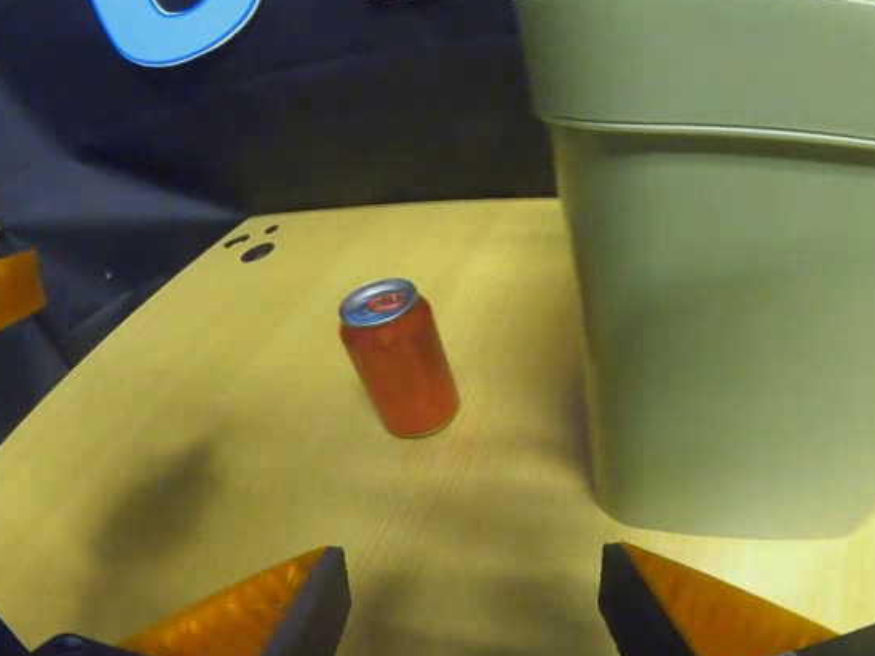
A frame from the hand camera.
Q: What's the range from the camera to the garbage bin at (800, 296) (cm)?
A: Approx. 13.3cm
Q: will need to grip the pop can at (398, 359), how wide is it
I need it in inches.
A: Approx. 2.3in
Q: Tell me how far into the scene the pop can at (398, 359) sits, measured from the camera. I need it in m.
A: Approx. 0.316m
